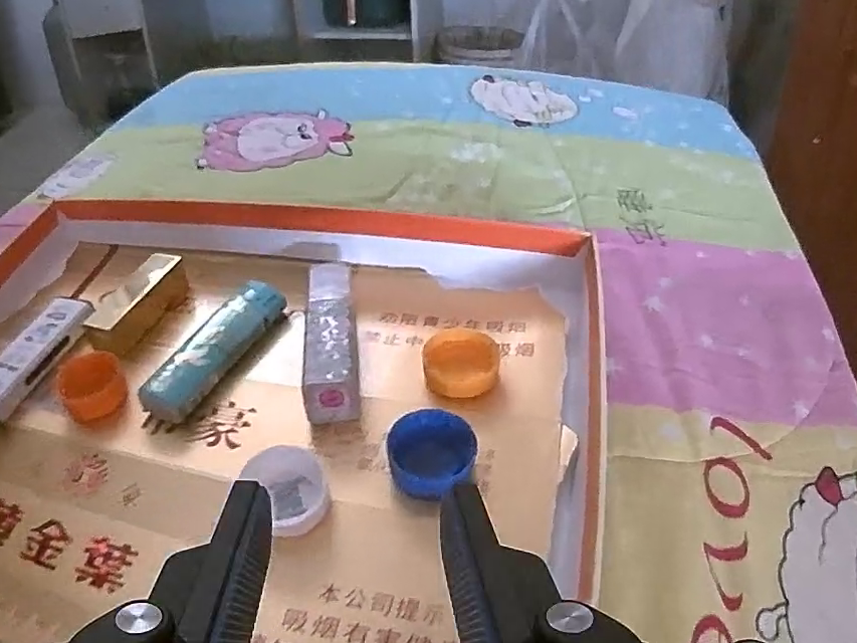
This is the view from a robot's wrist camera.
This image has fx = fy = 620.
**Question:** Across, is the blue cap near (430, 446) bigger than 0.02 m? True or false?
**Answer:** true

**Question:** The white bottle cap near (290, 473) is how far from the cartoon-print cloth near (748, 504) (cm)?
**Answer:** Best guess: 17.0 cm.

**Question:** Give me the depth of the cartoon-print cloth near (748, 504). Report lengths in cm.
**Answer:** It's about 19.4 cm away.

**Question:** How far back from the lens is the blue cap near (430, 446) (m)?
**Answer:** Estimated at 0.210 m.

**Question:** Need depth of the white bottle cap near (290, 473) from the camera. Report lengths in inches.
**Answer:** 8.0 in from the camera.

